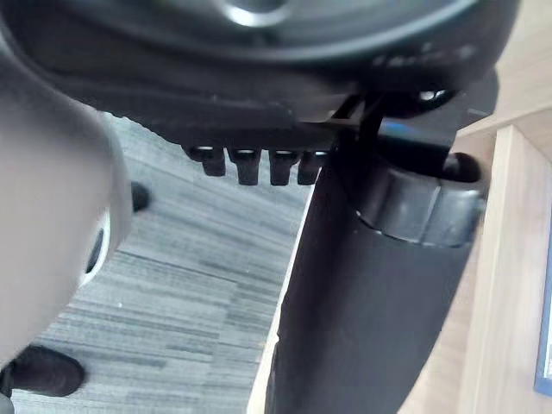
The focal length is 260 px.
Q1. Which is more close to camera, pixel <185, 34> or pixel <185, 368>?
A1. pixel <185, 34>

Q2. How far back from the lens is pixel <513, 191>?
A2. 12.2 in

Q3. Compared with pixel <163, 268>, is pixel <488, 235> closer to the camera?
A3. yes

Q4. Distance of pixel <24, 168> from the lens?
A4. 3.1 in

